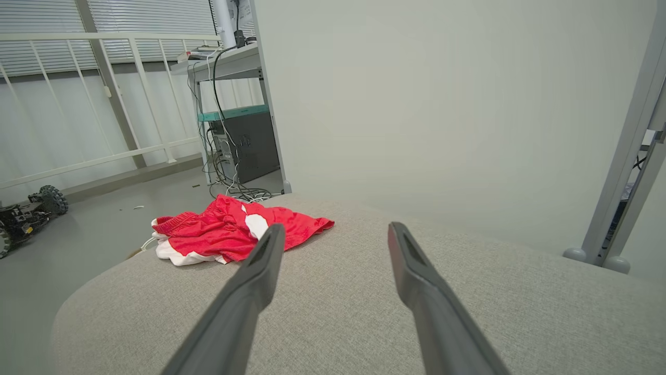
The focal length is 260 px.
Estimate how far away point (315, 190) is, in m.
1.010
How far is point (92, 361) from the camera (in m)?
0.259
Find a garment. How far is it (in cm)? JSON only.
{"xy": [211, 236], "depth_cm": 42.2}
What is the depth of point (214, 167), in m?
1.881
